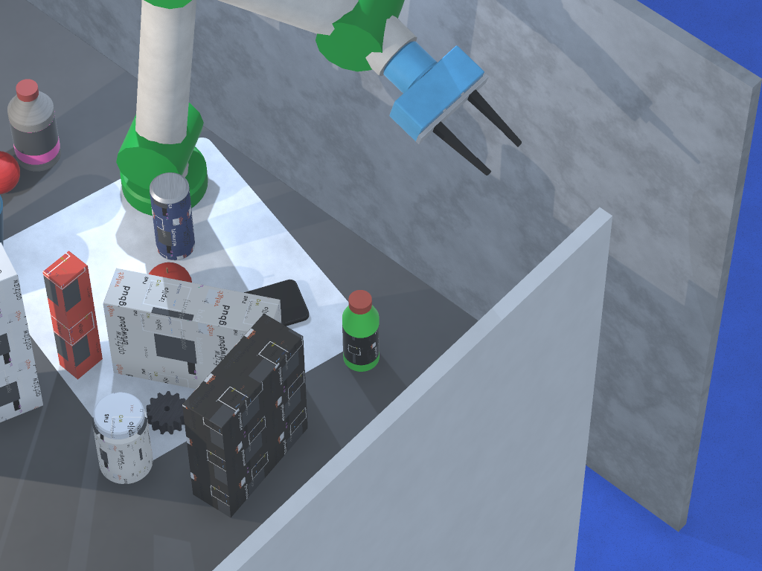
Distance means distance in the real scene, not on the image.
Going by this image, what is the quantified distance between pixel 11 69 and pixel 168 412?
0.660 meters

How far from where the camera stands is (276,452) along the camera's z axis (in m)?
3.382

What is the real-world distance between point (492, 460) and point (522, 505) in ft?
0.680

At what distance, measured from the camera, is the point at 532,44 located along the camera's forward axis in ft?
11.718

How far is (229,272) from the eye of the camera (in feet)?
11.765

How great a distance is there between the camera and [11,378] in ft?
11.093

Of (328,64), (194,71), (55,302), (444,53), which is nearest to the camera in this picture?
(55,302)

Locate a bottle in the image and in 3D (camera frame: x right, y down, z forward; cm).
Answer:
[361,332], at (-2.6, 6.1, 341.6)

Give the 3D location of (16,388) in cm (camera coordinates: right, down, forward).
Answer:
(-47.1, 13.3, 340.3)

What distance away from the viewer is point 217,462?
3.262 meters

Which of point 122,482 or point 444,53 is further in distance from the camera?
point 444,53

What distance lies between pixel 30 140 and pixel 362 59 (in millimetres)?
513

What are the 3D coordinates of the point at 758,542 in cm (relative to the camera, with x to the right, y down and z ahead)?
(59.5, 40.5, 414.8)

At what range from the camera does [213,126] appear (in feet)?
14.420

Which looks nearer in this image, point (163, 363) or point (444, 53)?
point (163, 363)

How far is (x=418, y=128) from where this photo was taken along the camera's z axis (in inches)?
133.44

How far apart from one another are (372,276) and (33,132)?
50.8 centimetres

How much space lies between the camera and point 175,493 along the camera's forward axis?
11.086 ft
